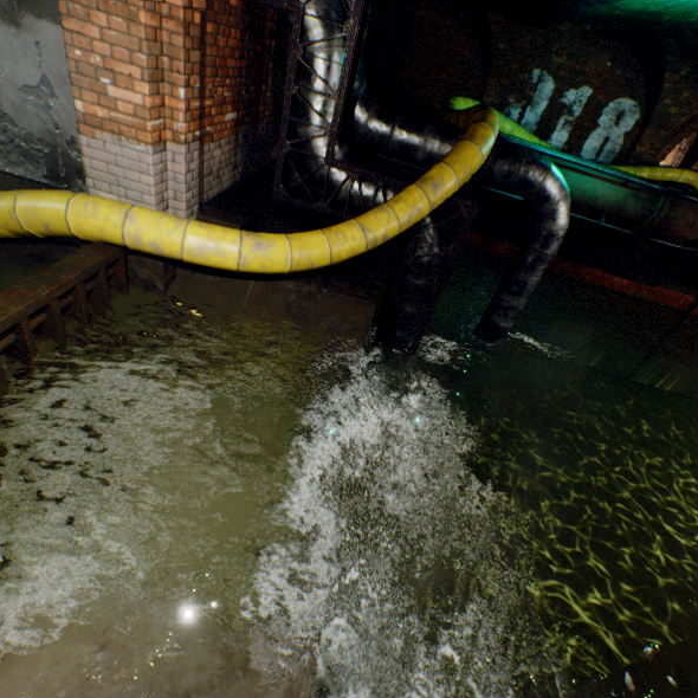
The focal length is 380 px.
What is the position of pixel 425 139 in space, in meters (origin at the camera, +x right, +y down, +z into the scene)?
(1.14, -3.11, 5.51)

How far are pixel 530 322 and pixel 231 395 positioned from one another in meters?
12.2

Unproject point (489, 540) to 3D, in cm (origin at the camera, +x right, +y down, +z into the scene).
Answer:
(320, 433, 861)

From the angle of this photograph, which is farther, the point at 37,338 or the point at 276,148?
the point at 276,148

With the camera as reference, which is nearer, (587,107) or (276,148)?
(276,148)

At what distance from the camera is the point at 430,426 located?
359 inches

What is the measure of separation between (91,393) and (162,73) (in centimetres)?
280

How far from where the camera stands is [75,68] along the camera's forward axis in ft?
10.2

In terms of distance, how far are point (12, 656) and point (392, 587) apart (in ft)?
21.9

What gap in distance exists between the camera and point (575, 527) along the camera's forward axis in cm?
949

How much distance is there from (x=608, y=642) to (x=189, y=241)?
976 cm

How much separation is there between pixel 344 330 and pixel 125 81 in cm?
296

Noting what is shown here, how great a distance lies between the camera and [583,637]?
23.2 ft

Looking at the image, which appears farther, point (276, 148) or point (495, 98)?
point (495, 98)

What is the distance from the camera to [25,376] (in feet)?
10.4

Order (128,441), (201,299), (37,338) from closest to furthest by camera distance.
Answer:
(128,441) → (37,338) → (201,299)

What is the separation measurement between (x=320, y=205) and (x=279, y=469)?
3.54 m

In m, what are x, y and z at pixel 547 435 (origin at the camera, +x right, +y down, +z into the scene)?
(6.28, 2.74, 11.86)

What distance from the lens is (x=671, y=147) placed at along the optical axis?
11457mm

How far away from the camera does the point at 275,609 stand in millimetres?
2232

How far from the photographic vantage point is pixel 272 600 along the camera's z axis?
7.44ft

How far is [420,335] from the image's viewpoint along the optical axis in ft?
20.4

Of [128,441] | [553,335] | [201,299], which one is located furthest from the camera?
[553,335]
